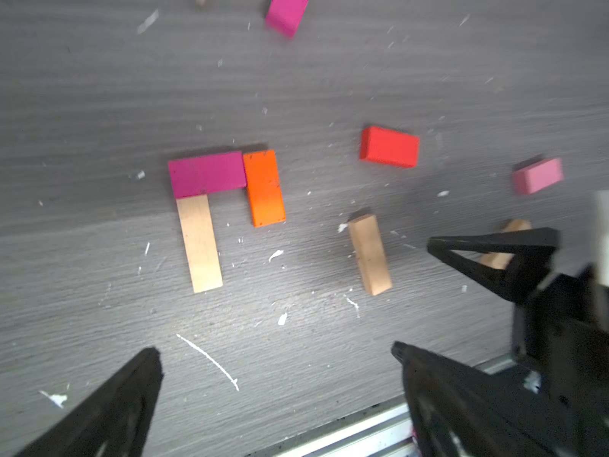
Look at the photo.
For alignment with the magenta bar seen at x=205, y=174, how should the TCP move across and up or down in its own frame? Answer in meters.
left: 0.056 m, up: 0.026 m

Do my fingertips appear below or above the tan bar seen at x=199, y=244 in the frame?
below

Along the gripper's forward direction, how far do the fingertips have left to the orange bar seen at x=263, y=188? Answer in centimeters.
around 14.4 cm

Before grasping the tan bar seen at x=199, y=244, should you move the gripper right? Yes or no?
no

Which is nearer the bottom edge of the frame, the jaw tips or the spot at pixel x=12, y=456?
the spot at pixel x=12, y=456

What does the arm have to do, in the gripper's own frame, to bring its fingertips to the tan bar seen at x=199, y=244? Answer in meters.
left: 0.061 m, down: 0.022 m, forward: 0.114 m

